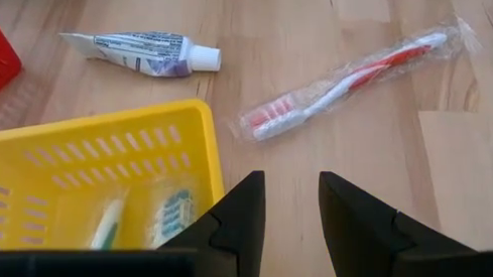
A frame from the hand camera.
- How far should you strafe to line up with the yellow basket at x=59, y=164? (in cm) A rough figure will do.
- left 11 cm
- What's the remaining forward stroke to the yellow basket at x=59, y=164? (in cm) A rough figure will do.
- roughly 5 cm
